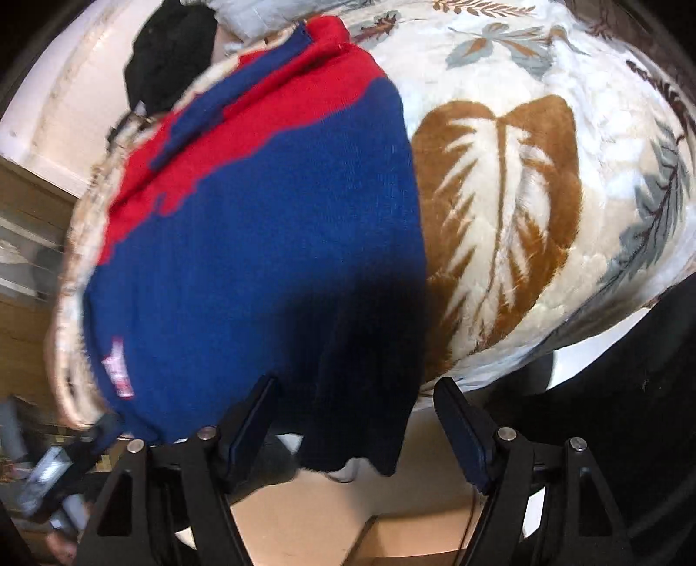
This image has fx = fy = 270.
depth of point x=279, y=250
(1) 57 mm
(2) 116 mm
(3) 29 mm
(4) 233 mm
2
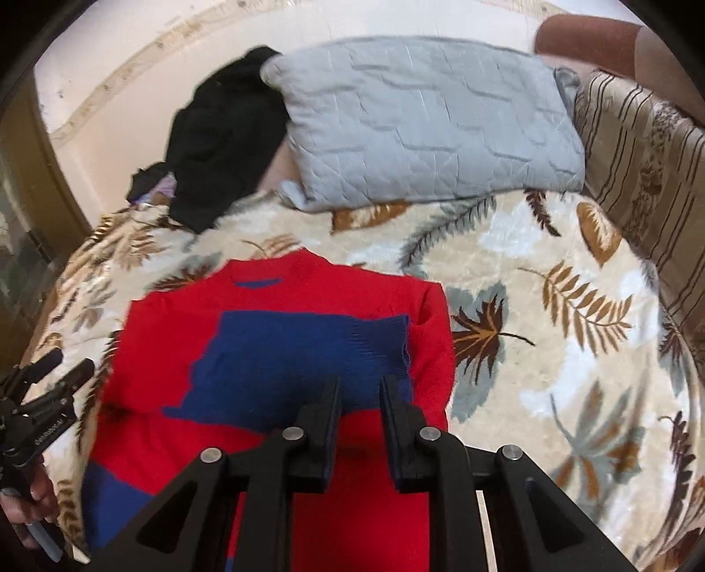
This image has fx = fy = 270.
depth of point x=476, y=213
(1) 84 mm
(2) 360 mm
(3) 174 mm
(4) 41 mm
2
